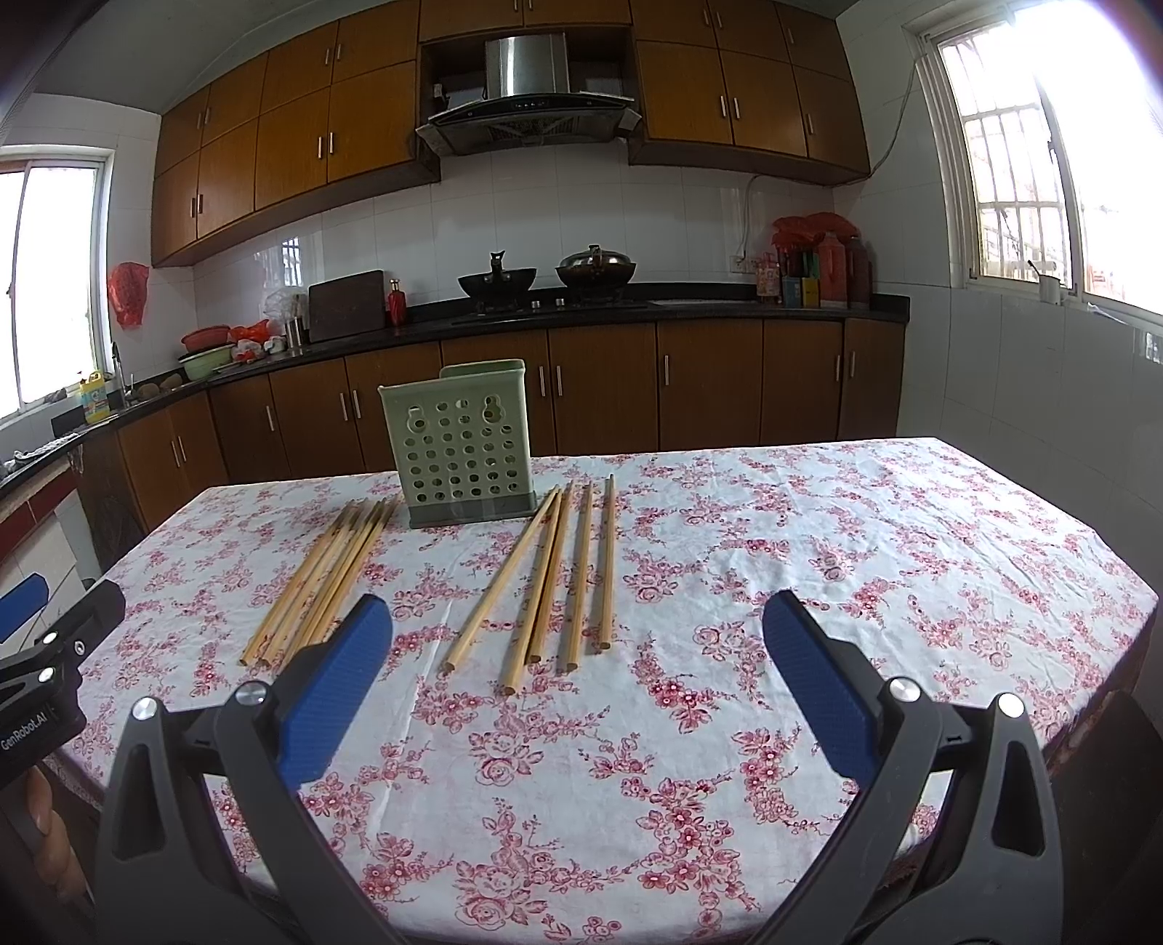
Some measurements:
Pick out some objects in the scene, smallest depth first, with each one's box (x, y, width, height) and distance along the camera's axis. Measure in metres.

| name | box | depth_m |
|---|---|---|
| wooden chopstick | [501, 493, 61, 203] | 0.254 |
| wooden chopstick | [526, 481, 48, 182] | 0.258 |
| wooden chopstick | [565, 483, 27, 189] | 0.262 |
| wooden chopstick | [441, 488, 117, 184] | 0.263 |
| wooden chopstick | [305, 496, 94, 150] | 0.272 |
| wooden chopstick | [283, 500, 101, 164] | 0.280 |
| wooden chopstick | [254, 502, 109, 163] | 0.336 |
| green plastic basket | [379, 360, 157, 168] | 0.394 |
| black wok | [458, 251, 79, 53] | 1.556 |
| metal pot with lid | [556, 244, 80, 45] | 1.572 |
| red bottle | [818, 231, 31, 77] | 1.620 |
| red plastic bag | [229, 318, 42, 27] | 1.790 |
| red bottle | [387, 279, 20, 48] | 1.830 |
| dark cutting board | [309, 270, 78, 73] | 1.831 |

